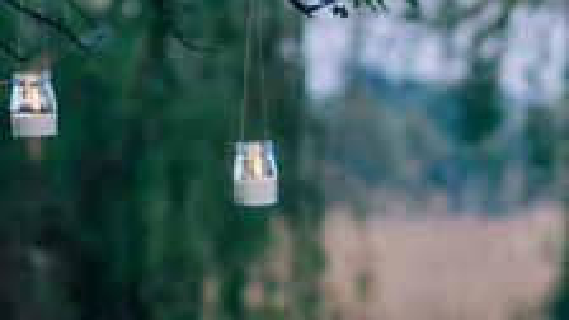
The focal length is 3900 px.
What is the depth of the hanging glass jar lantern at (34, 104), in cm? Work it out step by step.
Edge pixels: (32, 69), (32, 139)
Physical size ≈ 17.6 cm
Size in pixels = 139 − 69 = 70 px
Depth = focal length × physical size / size in pixels = 3900 × 17.6 / 70 = 980.6 cm
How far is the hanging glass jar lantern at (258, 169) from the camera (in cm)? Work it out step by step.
Edge pixels: (255, 139), (255, 208)
Physical size ≈ 17.4 cm
Size in pixels = 208 − 139 = 69 px
Depth = focal length × physical size / size in pixels = 3900 × 17.4 / 69 = 983.5 cm
